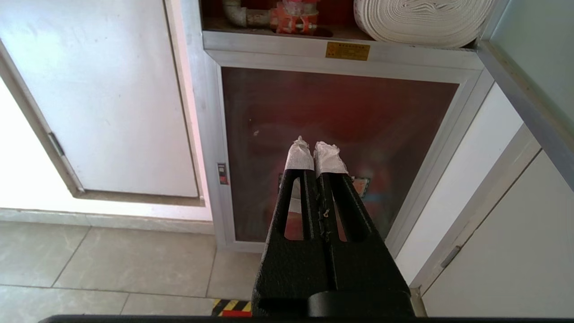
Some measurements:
Of the two, the spot at (461, 29) and the spot at (252, 260), which is closest to the camera?
=> spot at (461, 29)
Is the spot at (475, 52) or the spot at (146, 210) the nearer one?
=> spot at (475, 52)
Looking at this photo, what's the depth of the spot at (144, 137) in m? Just the number.
=> 1.064
